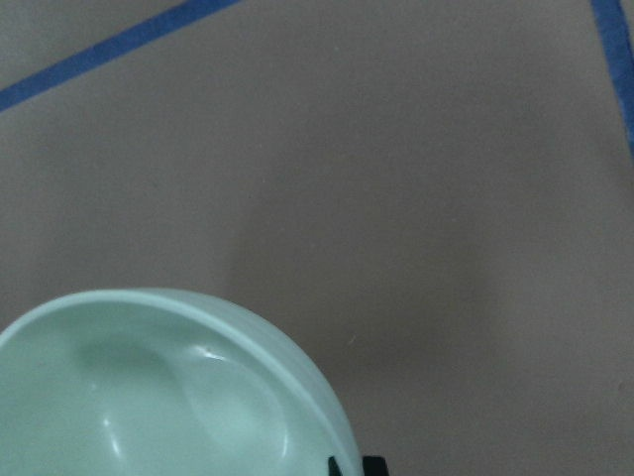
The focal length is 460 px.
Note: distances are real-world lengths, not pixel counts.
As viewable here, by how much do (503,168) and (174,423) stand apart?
17.1 centimetres

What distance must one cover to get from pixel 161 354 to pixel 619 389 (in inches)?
7.23

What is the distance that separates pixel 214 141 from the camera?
207 mm

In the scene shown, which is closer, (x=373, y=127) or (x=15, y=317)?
(x=373, y=127)

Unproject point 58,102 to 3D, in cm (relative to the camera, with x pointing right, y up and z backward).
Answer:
(-12.7, 6.6, -22.4)

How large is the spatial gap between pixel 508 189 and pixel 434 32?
68 mm

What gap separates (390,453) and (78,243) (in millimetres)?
182

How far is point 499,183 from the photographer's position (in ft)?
0.593

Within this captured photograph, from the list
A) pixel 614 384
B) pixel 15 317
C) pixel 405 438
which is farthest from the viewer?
pixel 15 317

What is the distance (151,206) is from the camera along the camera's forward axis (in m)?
0.219

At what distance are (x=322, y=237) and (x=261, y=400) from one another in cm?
7.2

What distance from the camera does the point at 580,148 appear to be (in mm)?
172

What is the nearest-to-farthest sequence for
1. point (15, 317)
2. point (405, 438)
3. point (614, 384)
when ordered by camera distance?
1. point (614, 384)
2. point (405, 438)
3. point (15, 317)

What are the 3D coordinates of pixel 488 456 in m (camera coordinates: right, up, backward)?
(0.073, -0.094, -0.196)

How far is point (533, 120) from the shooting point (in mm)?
175

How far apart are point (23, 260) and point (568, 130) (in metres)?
0.264

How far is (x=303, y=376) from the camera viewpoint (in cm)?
16.3

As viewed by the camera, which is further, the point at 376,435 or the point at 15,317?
the point at 15,317

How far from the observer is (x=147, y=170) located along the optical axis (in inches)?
8.55

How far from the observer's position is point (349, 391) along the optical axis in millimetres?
207

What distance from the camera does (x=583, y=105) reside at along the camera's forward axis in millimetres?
170

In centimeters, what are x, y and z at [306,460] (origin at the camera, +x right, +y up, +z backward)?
(-0.5, -8.9, -18.2)
